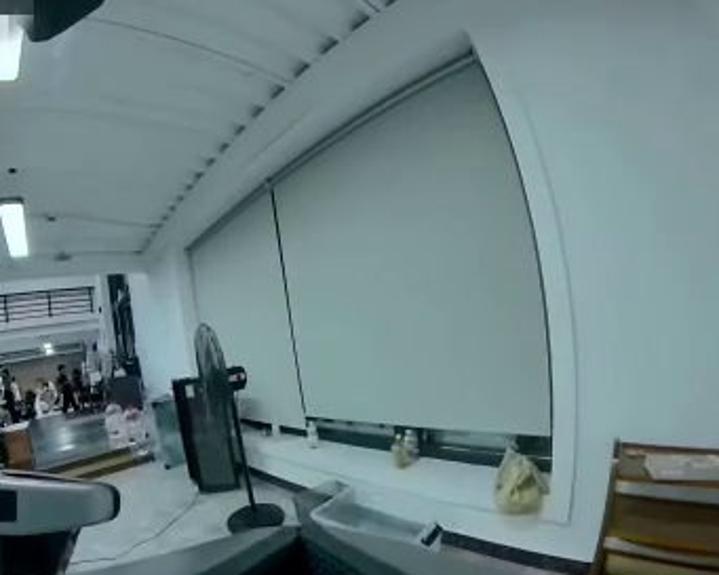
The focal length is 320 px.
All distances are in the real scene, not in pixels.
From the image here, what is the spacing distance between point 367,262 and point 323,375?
0.866 meters

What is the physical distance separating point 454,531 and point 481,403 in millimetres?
700

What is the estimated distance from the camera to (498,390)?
1.485 m

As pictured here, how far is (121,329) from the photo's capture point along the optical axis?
5232 millimetres

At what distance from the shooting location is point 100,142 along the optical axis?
1.848 m

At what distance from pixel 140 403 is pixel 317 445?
2.874 m

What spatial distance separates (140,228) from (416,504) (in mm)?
3846

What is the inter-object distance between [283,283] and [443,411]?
152.4cm

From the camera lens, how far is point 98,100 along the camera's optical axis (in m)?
1.533

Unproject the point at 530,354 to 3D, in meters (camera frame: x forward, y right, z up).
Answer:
(1.408, 0.797, -0.280)

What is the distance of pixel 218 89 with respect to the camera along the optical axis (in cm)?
192.0

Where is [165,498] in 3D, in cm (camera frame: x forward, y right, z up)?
(203.3, -166.9, -178.8)

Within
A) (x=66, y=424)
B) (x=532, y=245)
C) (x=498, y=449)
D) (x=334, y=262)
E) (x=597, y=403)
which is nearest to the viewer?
(x=597, y=403)

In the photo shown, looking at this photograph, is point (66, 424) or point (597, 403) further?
point (66, 424)

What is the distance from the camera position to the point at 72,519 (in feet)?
0.339

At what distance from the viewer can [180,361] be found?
133.07 inches

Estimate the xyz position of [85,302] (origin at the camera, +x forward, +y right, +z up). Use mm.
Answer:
(5498, -5918, -20)

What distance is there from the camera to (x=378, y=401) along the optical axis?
191.4cm

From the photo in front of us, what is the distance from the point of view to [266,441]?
244.8 cm

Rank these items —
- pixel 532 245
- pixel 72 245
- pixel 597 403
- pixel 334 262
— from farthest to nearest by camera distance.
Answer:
pixel 72 245, pixel 334 262, pixel 532 245, pixel 597 403

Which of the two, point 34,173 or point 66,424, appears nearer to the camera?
point 34,173

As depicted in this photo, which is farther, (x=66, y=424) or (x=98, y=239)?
(x=66, y=424)

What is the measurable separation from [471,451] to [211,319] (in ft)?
9.231
